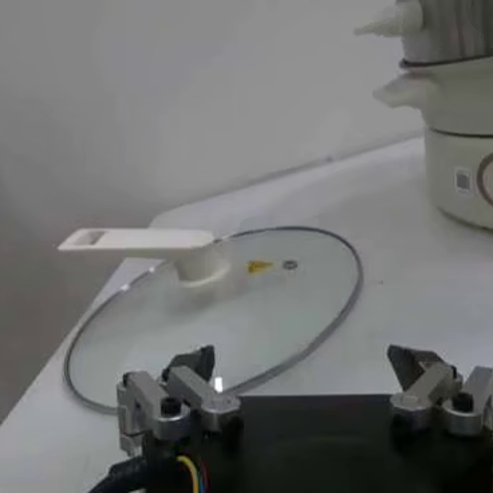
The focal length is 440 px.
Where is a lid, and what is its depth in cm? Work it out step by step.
Position in the image: (265, 314)
Edge pixels: (68, 381), (360, 264)
Span in the image = √((360 − 68)² + (381 − 264)²) = 315 px
Actual span ≈ 27.5 cm
Depth = focal length × actual span ÷ span in the image = 440 × 27.5 ÷ 315 = 38.4 cm
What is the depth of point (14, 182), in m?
0.796
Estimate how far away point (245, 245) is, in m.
0.531
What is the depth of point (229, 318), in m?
0.391
